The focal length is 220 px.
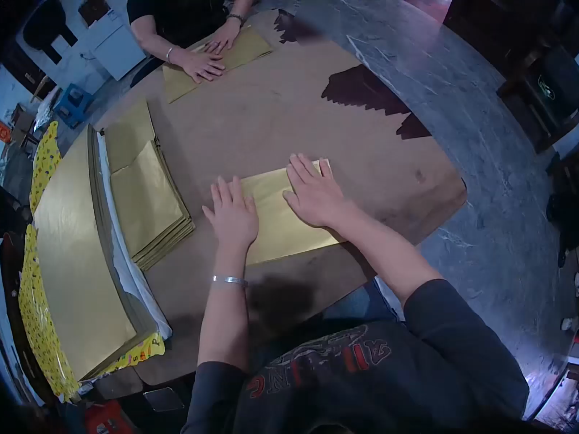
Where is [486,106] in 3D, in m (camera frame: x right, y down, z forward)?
(1.385, -0.805, 0.954)

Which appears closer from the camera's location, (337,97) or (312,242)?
(312,242)

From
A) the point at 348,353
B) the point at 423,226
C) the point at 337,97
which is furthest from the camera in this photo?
the point at 337,97

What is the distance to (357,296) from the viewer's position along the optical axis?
0.415m

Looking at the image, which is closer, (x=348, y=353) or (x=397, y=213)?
(x=348, y=353)

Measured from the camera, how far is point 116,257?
0.371 meters

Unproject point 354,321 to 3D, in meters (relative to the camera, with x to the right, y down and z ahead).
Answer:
(0.132, 0.219, 0.413)

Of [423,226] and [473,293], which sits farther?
[473,293]

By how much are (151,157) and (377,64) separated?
139.9 cm

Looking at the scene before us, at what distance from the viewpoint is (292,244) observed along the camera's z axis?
1.352 feet

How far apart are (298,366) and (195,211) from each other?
1.199 ft

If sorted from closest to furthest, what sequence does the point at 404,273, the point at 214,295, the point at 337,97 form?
the point at 404,273 → the point at 214,295 → the point at 337,97

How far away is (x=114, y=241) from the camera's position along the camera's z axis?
395 mm

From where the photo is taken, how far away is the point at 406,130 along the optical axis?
44.2 cm

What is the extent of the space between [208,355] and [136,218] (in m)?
0.340

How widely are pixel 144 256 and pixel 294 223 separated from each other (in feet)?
1.114

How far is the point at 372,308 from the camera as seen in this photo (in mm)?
422

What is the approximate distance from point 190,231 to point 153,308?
19.5cm

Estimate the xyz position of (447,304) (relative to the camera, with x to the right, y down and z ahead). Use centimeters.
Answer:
(20.8, 11.8, 22.4)

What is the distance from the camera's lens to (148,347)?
33.6cm

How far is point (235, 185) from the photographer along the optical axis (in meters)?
0.445

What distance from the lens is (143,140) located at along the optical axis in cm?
49.1

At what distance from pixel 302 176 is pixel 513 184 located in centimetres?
140.4
